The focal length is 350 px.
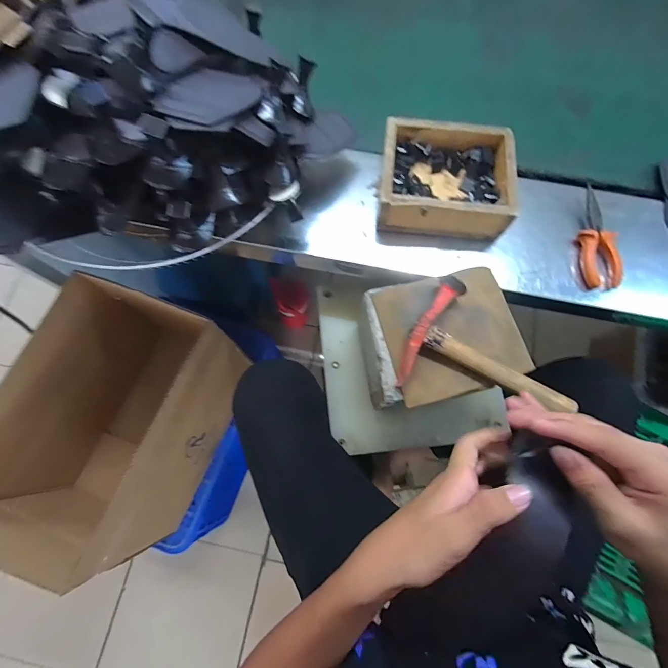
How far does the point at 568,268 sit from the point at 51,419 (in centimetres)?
99.3

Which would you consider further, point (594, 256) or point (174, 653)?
point (174, 653)

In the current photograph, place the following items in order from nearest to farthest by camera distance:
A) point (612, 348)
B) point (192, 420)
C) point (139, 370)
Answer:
point (192, 420) < point (139, 370) < point (612, 348)

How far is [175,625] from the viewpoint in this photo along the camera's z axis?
1.16 m

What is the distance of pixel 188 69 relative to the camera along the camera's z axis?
14.68 inches

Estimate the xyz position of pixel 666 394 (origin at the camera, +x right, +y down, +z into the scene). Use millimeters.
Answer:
(1209, 220, 1273)

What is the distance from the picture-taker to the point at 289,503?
1.481 feet

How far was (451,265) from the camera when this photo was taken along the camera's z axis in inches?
19.81

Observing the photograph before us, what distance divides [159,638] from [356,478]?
1161mm

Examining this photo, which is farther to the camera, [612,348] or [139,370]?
[612,348]

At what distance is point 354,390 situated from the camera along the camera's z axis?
1.869ft

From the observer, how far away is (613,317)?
489 mm

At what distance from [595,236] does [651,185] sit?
172mm

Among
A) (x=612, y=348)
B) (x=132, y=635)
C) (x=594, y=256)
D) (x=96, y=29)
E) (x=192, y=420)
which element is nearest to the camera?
(x=96, y=29)

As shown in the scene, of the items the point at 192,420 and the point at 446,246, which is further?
the point at 192,420

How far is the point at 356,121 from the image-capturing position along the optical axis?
771 mm

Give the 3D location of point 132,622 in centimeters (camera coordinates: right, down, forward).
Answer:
(-62.2, 89.1, 108.1)

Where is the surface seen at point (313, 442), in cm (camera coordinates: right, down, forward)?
(-2.8, 14.8, 47.8)

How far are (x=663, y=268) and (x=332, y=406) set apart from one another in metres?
0.52

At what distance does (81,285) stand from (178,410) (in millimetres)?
349

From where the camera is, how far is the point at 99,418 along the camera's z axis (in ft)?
2.84

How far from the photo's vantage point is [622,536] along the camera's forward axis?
239 mm

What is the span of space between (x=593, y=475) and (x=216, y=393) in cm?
68.1
